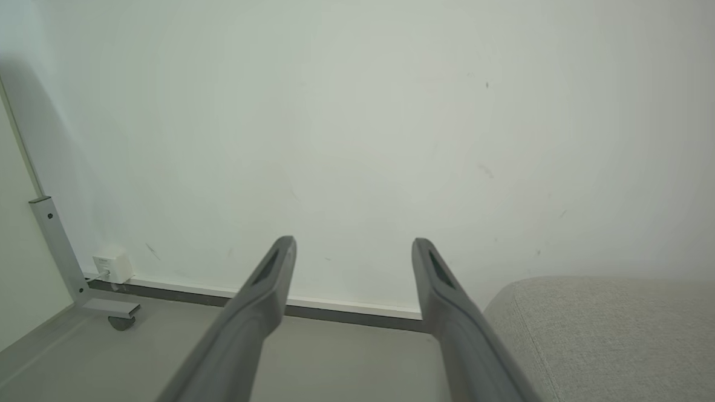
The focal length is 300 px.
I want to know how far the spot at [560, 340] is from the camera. 303 millimeters
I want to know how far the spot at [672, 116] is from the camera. 506 millimeters
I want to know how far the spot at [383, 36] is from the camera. 564 millimeters
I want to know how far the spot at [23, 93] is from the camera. 765 millimeters
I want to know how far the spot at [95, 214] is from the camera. 849 millimeters
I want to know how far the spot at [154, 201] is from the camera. 790 millimeters
